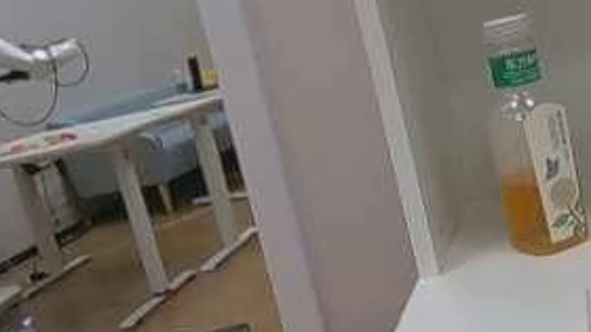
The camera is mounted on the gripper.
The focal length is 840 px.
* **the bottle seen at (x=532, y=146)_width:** 6.2 cm
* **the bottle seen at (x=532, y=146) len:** 19.6 cm
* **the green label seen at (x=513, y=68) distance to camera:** 67.8 cm
